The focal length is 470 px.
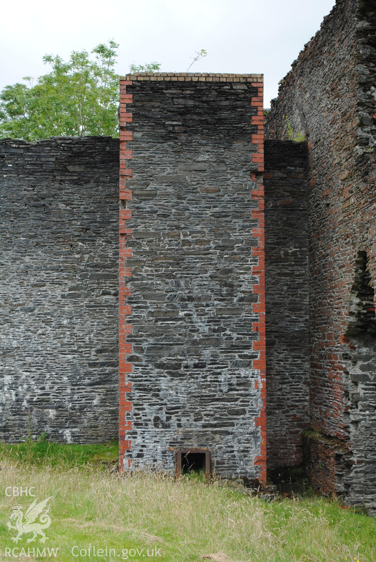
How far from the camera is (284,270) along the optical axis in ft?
31.4

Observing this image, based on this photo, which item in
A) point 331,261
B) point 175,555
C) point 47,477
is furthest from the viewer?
point 331,261

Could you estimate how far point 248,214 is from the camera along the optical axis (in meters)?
8.20

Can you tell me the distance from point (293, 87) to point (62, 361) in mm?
7867

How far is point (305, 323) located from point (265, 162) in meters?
3.42

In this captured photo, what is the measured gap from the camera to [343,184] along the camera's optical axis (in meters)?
8.01

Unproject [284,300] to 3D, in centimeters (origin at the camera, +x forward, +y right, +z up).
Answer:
(949, 195, -40)

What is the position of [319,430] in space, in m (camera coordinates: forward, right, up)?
(8.79, 2.46, -2.80)

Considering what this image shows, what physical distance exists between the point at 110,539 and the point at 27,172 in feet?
23.4

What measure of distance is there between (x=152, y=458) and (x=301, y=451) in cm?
328

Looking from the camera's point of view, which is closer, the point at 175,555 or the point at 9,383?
the point at 175,555

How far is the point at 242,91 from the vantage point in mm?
8281

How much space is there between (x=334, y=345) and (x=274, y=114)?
23.1 ft

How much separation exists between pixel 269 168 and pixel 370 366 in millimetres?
4478

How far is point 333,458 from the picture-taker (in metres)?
7.78

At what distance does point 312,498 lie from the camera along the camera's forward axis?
8.00 metres

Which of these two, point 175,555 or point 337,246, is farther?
point 337,246

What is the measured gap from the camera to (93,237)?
9539 millimetres

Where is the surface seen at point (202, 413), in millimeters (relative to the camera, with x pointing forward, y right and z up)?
(7801, 246, -2207)

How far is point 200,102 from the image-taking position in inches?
325

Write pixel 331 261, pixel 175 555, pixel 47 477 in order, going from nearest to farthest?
pixel 175 555, pixel 47 477, pixel 331 261

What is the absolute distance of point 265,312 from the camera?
863cm

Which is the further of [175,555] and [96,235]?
[96,235]
